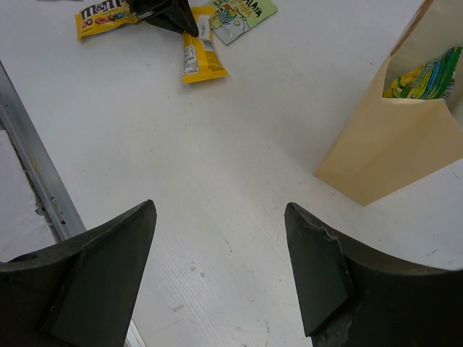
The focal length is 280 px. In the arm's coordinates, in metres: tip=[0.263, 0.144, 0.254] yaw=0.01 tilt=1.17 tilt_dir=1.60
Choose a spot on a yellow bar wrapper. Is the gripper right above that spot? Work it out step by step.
Yellow bar wrapper: pixel (203, 65)
Spot straight below the gripper: (235, 239)
Error right in the image ≈ -0.046 m
Error up in the image ≈ 0.250 m
Image right, in the arm's axes = (cos(yaw), sin(yaw)) = (cos(0.01), sin(0.01)) = (1.000, 0.010)
Image up, in the arm's axes = (-sin(yaw), cos(yaw)) = (-0.010, 1.000)
Move = error right * image right + error up * image up = -0.046 * (1.000, 0.010) + 0.250 * (-0.010, 1.000) = (-0.049, 0.250) m
Goal = tip + move = (0.263, 0.144) + (-0.049, 0.250) = (0.214, 0.394) m
Distance to move = sqrt((-0.049)^2 + 0.250^2) = 0.255 m
Lined up (within 0.02 m)? 0.255 >= 0.02, so no
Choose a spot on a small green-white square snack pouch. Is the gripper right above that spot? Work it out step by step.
Small green-white square snack pouch: pixel (236, 16)
Spot straight below the gripper: (235, 239)
Error right in the image ≈ 0.003 m
Error up in the image ≈ 0.353 m
Image right, in the arm's axes = (cos(yaw), sin(yaw)) = (cos(0.01), sin(0.01)) = (1.000, 0.010)
Image up, in the arm's axes = (-sin(yaw), cos(yaw)) = (-0.010, 1.000)
Move = error right * image right + error up * image up = 0.003 * (1.000, 0.010) + 0.353 * (-0.010, 1.000) = (-0.001, 0.353) m
Goal = tip + move = (0.263, 0.144) + (-0.001, 0.353) = (0.262, 0.497) m
Distance to move = sqrt((-0.001)^2 + 0.353^2) = 0.353 m
Lined up (within 0.02 m)? 0.353 >= 0.02, so no
